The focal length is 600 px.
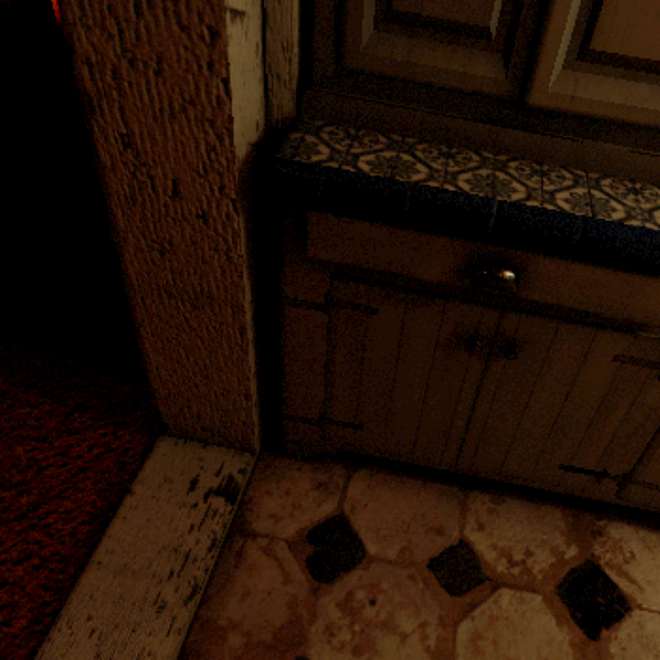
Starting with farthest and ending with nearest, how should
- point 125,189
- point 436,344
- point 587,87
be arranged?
point 436,344 → point 125,189 → point 587,87

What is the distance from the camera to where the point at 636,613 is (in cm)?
126

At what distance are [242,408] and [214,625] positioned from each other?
0.39 meters

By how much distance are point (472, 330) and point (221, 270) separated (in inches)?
17.6

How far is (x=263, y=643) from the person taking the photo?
125 cm

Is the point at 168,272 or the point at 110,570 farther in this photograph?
the point at 110,570

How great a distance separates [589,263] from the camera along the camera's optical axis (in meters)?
0.86

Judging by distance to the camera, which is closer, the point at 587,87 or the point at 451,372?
the point at 587,87

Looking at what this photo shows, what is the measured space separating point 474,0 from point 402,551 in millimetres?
1092

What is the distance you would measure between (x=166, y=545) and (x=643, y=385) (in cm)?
98

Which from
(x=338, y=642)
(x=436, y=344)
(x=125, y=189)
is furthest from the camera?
(x=338, y=642)

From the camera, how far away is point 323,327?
3.79 ft

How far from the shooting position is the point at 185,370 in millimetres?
1310

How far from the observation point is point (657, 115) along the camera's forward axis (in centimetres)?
83

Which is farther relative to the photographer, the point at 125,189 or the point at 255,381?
the point at 255,381

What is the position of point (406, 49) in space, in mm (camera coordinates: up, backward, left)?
(434, -876, -118)

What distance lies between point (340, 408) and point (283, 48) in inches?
28.6

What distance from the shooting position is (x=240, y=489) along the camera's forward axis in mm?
1421

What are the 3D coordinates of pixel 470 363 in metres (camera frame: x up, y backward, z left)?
(-0.06, -1.12, -0.27)

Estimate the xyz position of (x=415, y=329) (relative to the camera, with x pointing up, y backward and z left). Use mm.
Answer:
(6, -1090, -160)

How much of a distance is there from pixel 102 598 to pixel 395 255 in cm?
85

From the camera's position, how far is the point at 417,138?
97cm

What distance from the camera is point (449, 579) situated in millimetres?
1314
